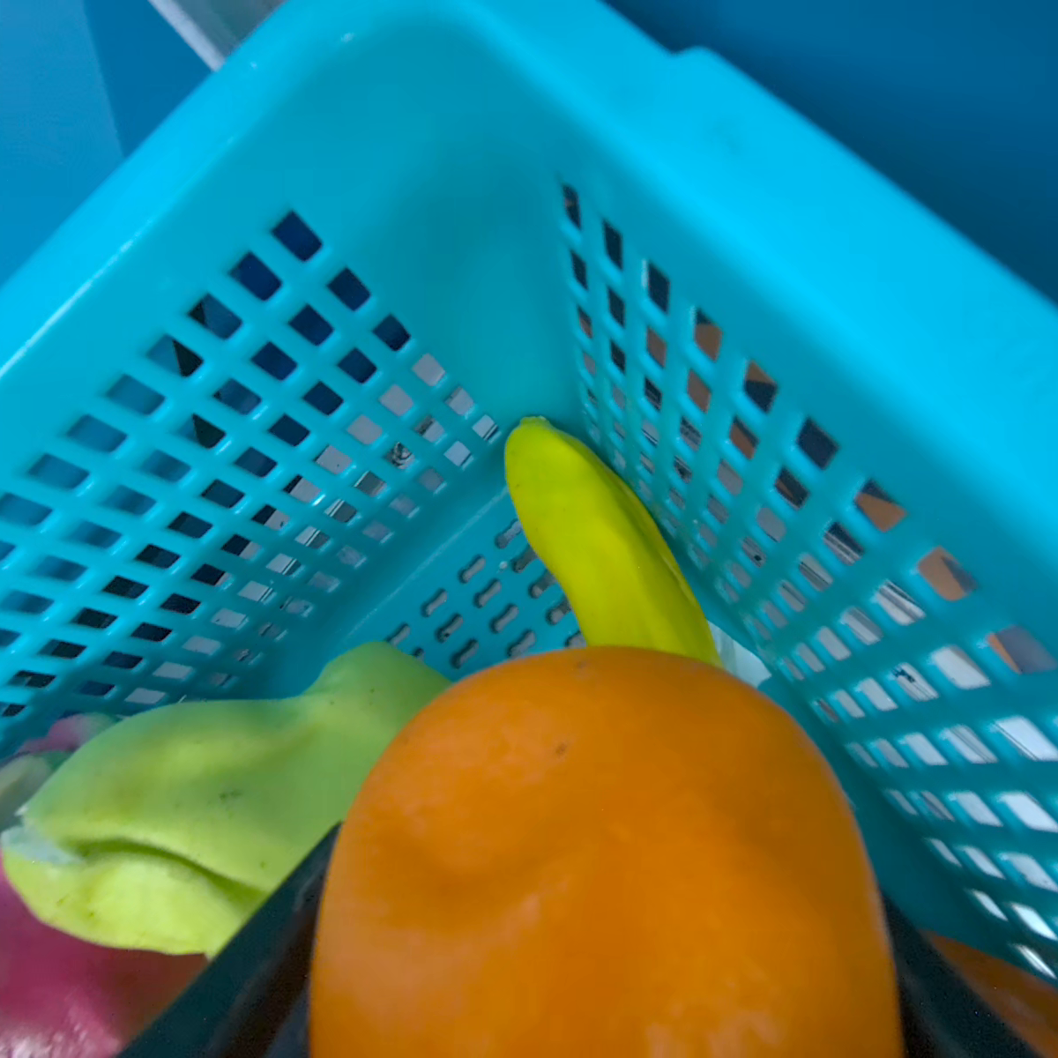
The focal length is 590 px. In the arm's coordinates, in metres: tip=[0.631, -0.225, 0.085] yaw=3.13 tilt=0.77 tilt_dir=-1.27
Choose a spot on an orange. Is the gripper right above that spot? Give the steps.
Orange: at (600, 825)
Where the gripper would land: (568, 851)
Offset right in the image ≈ 0.014 m
Offset up in the image ≈ 0.012 m
Image right, in the arm's axes = (cos(yaw), sin(yaw)) = (cos(3.13), sin(3.13)) = (-1.000, 0.012)
Image up, in the arm's axes = (-sin(yaw), cos(yaw)) = (-0.012, -1.000)
Move = offset right * image right + offset up * image up = 0.014 * (-1.000, 0.012) + 0.012 * (-0.012, -1.000) = (-0.014, -0.012) m
New position = tip + move = (0.631, -0.225) + (-0.014, -0.012) = (0.617, -0.237) m
Distance to move = sqrt((-0.014)^2 + (-0.012)^2) = 0.018 m
Lined up (within 0.02 m)? 0.018 < 0.02, so yes
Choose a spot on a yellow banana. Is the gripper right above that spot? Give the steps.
Yellow banana: at (600, 549)
Where the gripper would land: (568, 851)
Offset right in the image ≈ -0.004 m
Offset up in the image ≈ 0.053 m
Image right, in the arm's axes = (cos(yaw), sin(yaw)) = (cos(3.13), sin(3.13)) = (-1.000, 0.012)
Image up, in the arm's axes = (-sin(yaw), cos(yaw)) = (-0.012, -1.000)
Move = offset right * image right + offset up * image up = -0.004 * (-1.000, 0.012) + 0.053 * (-0.012, -1.000) = (0.003, -0.053) m
New position = tip + move = (0.631, -0.225) + (0.003, -0.053) = (0.634, -0.278) m
Distance to move = sqrt(0.003^2 + (-0.053)^2) = 0.053 m
Lined up (within 0.02 m)? 0.053 >= 0.02, so no
